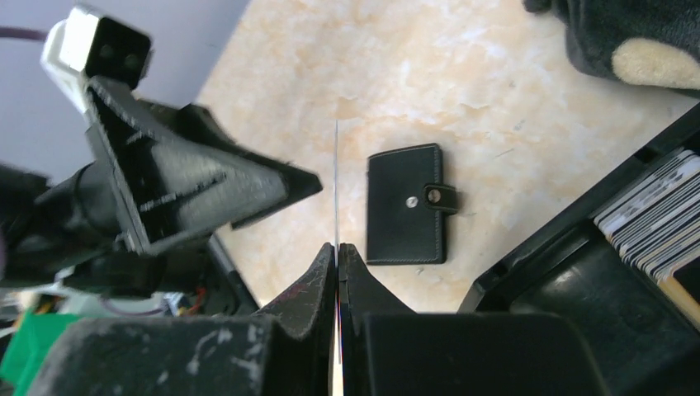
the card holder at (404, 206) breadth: 0.083 m.
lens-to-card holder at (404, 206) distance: 0.309 m.
